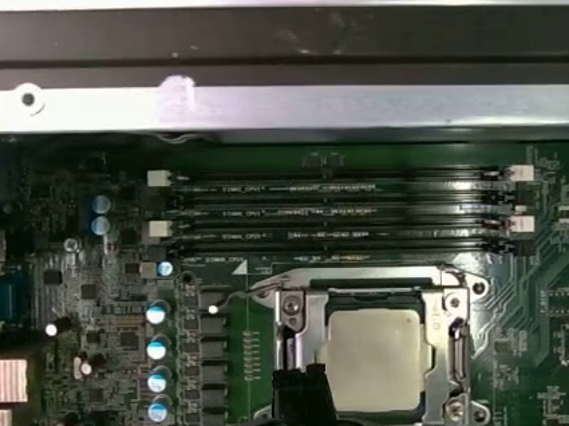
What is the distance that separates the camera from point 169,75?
79mm

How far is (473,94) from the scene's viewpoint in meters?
0.081

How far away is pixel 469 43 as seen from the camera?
80 mm

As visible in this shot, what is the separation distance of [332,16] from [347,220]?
15.6 cm

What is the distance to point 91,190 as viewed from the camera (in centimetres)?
22.7

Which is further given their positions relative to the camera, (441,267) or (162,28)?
(441,267)

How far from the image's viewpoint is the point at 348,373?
22.7 cm

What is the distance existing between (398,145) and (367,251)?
0.155 ft

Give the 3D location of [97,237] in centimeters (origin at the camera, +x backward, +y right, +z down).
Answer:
(-22.8, -8.1, 1.1)

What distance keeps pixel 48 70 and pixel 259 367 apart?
0.179 metres

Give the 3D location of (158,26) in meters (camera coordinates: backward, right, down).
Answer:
(-0.078, -0.019, -0.028)

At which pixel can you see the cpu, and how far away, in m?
(374, 355), 0.227 m

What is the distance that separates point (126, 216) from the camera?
0.746ft

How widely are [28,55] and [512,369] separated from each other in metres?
0.230

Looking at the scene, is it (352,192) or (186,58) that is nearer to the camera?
(186,58)

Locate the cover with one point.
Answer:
(379, 288)

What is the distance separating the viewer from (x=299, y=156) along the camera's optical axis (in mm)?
228

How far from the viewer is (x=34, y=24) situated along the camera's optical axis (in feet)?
0.253
